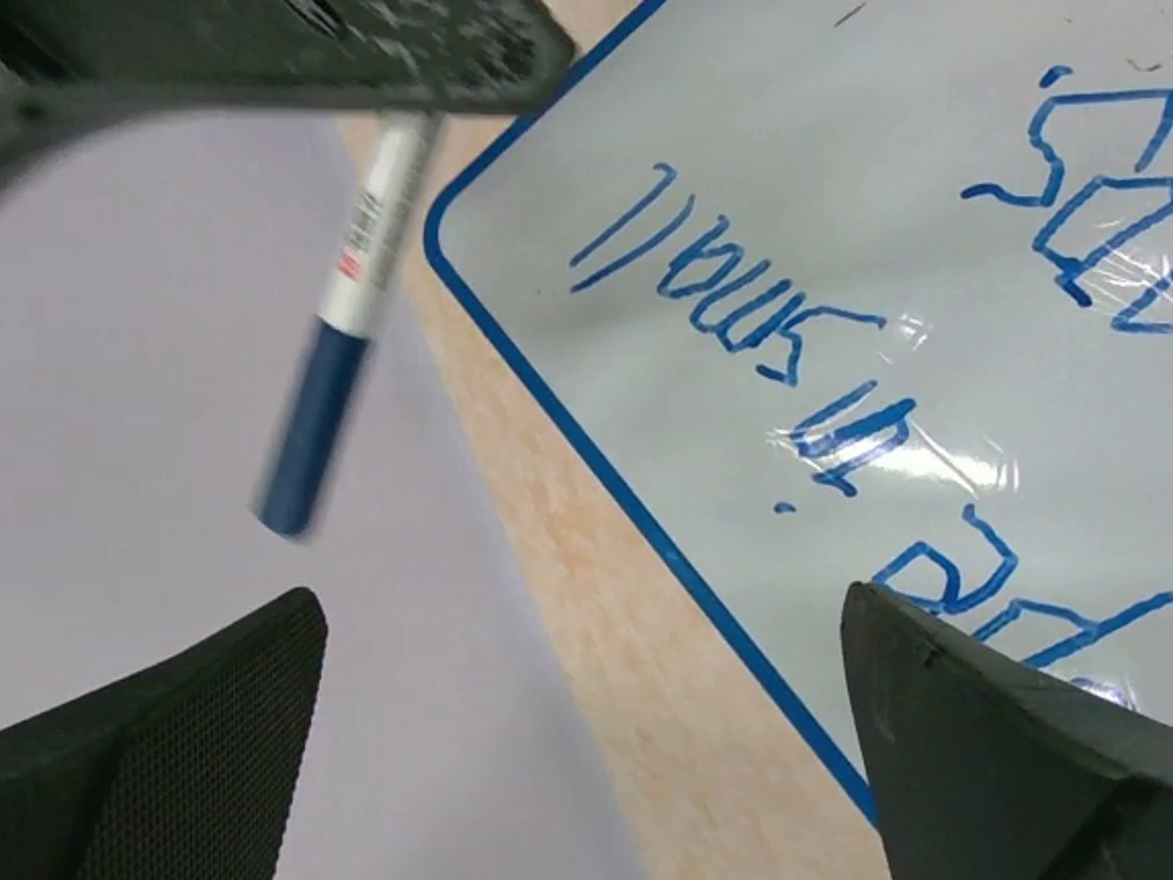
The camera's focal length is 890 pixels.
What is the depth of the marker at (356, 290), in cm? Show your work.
Real size ≈ 7.9 cm
Edge pixels: (276, 533), (415, 113)
Size in pixels = sqrt((415 - 276)^2 + (533 - 113)^2) = 442 px
Depth = focal length * real size / size in pixels = 890 * 7.9 / 442 = 15.9 cm
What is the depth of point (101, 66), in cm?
13.2
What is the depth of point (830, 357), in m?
0.245
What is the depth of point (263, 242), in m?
0.693
